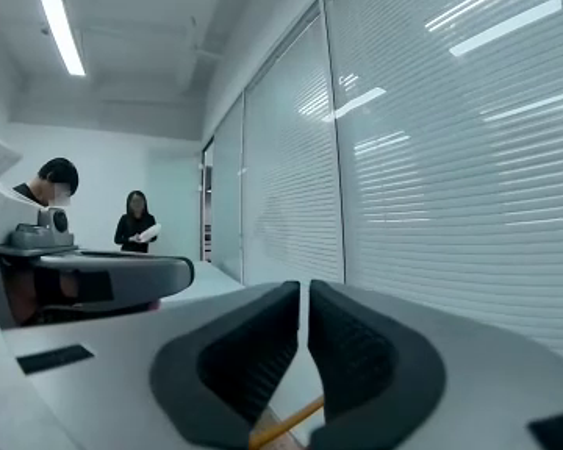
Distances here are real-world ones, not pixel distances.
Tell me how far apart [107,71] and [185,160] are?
1.806 m

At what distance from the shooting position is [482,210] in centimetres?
42.5

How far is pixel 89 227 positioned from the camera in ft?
9.191

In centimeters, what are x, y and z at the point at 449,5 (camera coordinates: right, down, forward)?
(45.1, -56.4, 35.8)

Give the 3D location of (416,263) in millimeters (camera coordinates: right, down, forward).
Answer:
(363, 118, 596)

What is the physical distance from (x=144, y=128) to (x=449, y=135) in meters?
3.776

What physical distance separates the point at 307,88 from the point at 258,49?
883 millimetres

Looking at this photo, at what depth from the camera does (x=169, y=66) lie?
2.725 m

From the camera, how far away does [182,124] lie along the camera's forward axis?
131.37 inches

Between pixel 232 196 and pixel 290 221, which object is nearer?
pixel 290 221

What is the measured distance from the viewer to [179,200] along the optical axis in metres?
3.355

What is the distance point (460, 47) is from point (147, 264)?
2.405 feet

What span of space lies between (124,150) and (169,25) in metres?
1.827

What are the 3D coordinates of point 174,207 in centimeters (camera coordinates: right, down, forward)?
(-155.3, -21.5, 332.8)

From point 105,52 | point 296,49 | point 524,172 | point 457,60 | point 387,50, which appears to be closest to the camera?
point 524,172

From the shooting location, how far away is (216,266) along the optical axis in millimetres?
2495

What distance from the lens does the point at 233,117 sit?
1.974 metres

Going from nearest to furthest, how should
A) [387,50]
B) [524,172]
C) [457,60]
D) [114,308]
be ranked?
[114,308] < [524,172] < [457,60] < [387,50]

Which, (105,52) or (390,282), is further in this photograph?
(105,52)

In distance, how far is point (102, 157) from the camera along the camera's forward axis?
2829 millimetres

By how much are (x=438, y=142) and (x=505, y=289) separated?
384 mm

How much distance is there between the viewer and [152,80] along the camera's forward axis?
301.0 cm

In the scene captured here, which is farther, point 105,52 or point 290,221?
point 105,52
